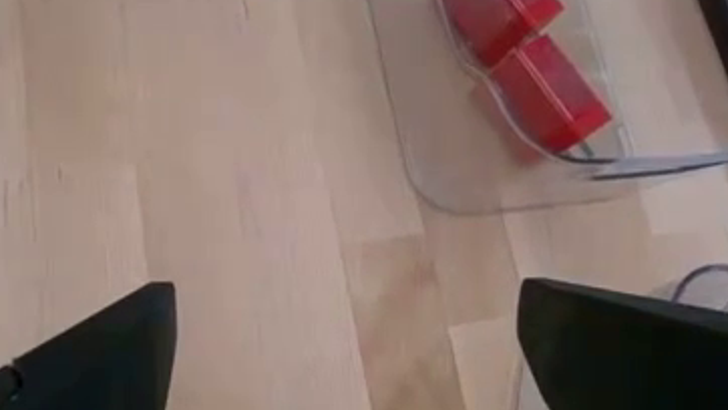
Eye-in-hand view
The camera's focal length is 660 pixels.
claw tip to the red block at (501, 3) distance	28.0 cm
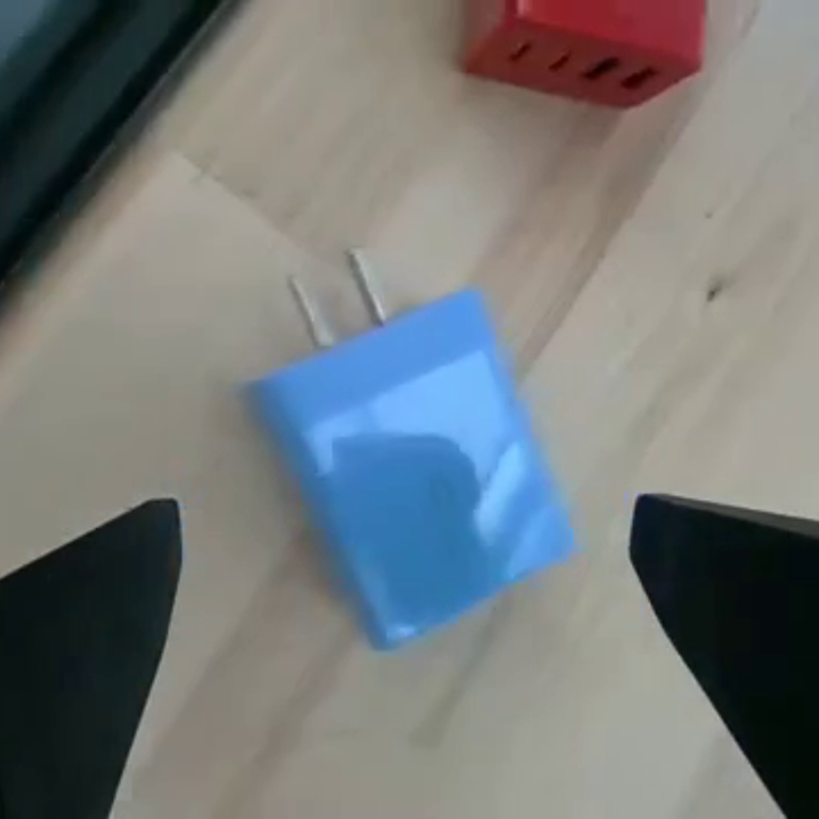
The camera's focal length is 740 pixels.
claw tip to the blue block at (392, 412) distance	3.4 cm
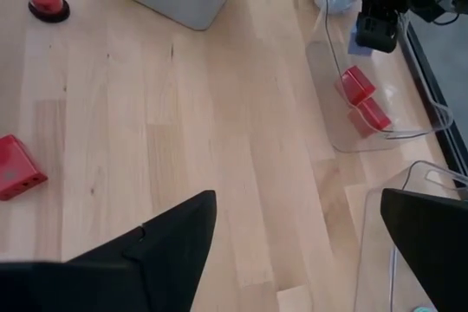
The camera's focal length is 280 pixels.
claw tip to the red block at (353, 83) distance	41.8 cm
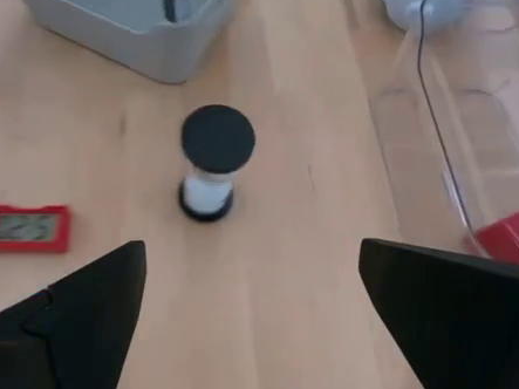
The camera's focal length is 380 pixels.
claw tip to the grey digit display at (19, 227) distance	24.0 cm
